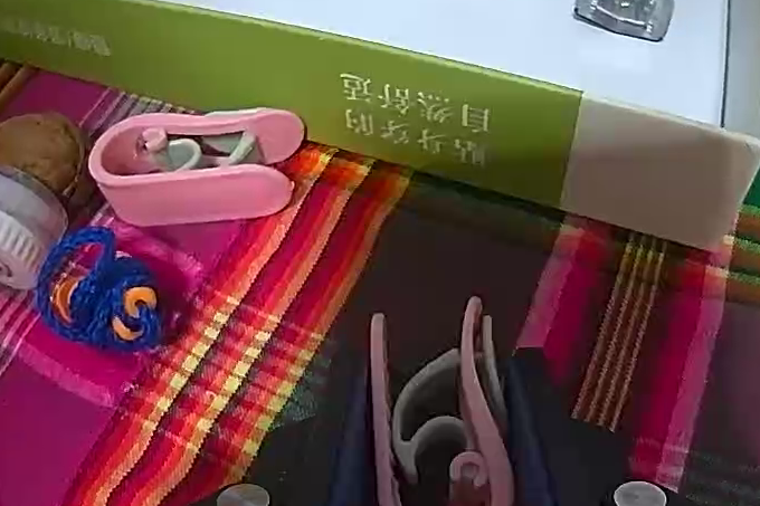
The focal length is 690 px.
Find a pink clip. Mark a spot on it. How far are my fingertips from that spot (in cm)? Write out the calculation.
Where the fingertips would meet: at (437, 385), depth ≈ 12.9 cm
Pink clip: at (153, 196), depth ≈ 14.4 cm
Forward = object depth - fingertip depth = 14.4 - 12.9 = 1.5 cm
Right of the fingertips ≈ -6.3 cm
Down from the fingertips ≈ -3.6 cm
Straight-line distance = √(forward² + right² + down²) = √(1.5² + (-6.3)² + (-3.6)²) = 7.4 cm
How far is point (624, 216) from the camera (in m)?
0.145
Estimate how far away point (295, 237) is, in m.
0.151
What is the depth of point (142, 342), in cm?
12.7
